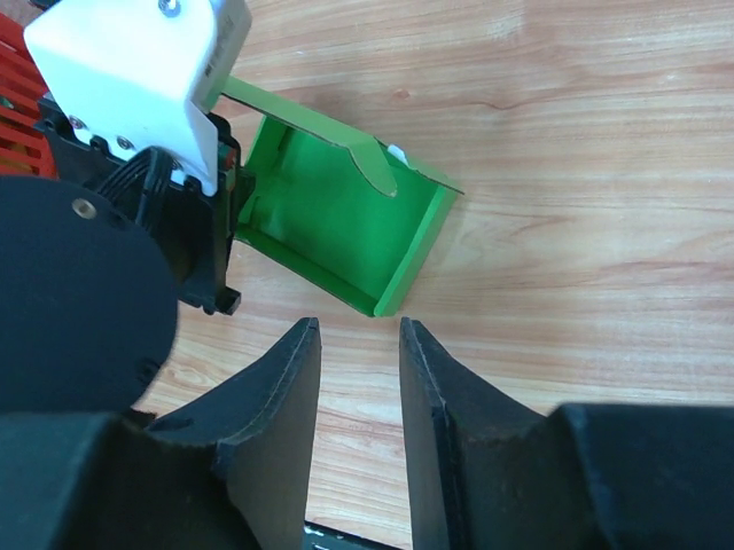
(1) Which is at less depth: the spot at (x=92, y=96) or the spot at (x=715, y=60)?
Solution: spot at (x=92, y=96)
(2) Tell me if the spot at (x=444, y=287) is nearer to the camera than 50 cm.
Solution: yes
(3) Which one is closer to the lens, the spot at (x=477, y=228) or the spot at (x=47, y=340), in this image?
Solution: spot at (x=47, y=340)
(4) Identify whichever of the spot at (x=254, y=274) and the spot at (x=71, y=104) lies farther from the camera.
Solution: spot at (x=254, y=274)
